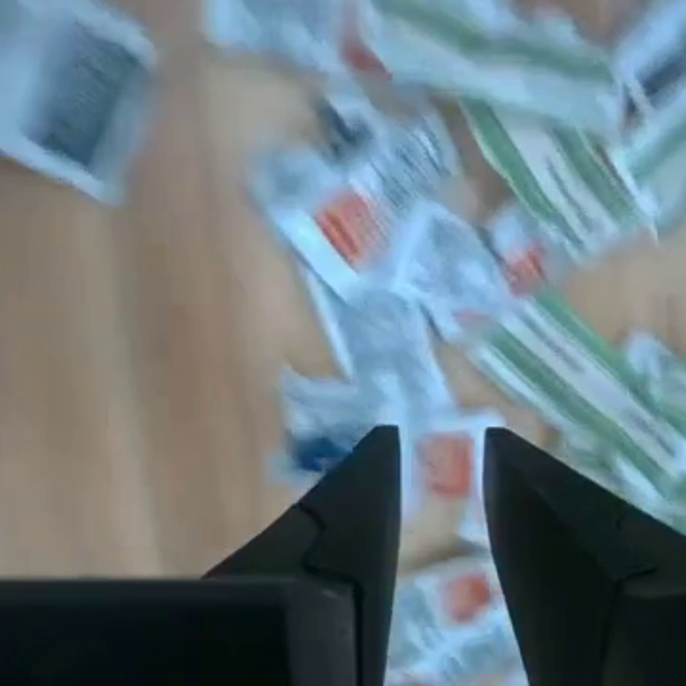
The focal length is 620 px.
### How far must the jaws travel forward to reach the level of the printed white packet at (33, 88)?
8.3 cm.

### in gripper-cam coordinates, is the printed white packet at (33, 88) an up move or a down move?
Up.

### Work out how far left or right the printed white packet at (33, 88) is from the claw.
Left by 10.6 cm.

